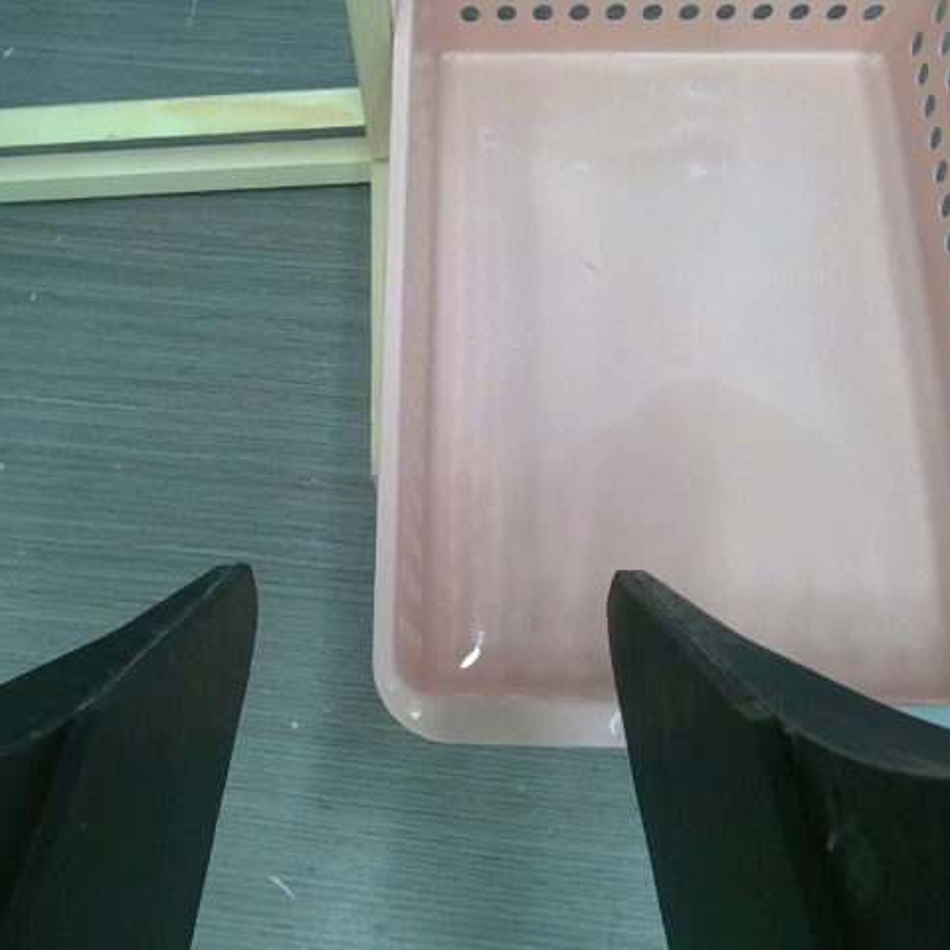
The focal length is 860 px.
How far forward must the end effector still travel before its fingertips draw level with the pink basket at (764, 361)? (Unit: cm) The gripper's remaining advance to be level with the pink basket at (764, 361) is 16.2 cm.
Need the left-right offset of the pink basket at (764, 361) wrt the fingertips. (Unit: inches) I need to move sideways to line up with the pink basket at (764, 361), and the move is 4.9 in to the right.
